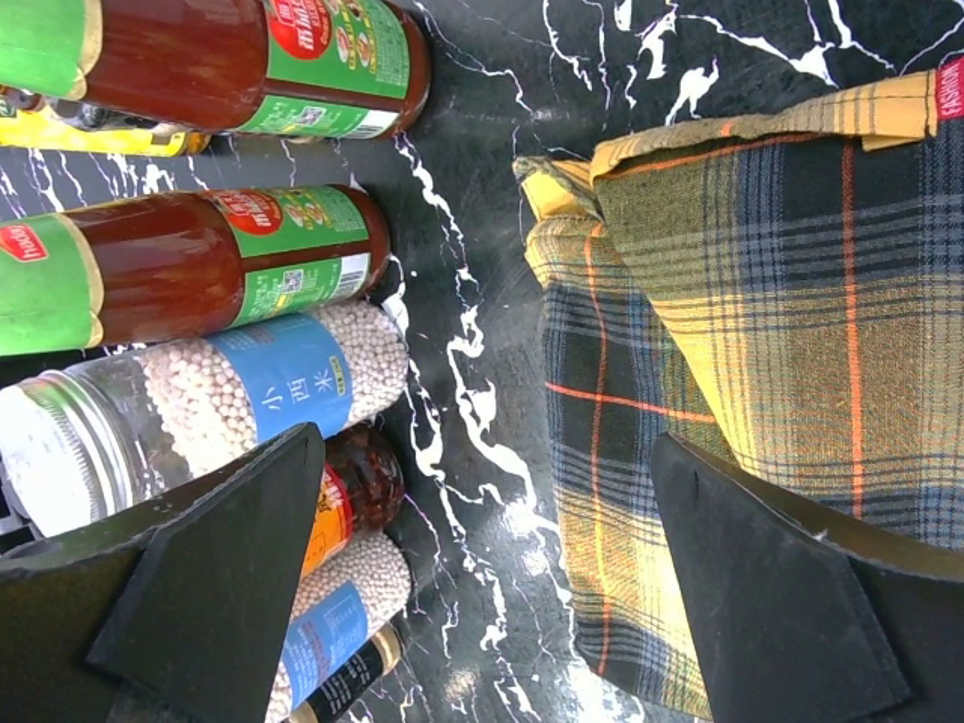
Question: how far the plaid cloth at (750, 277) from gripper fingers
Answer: The fingertips are 82 mm from the plaid cloth at (750, 277).

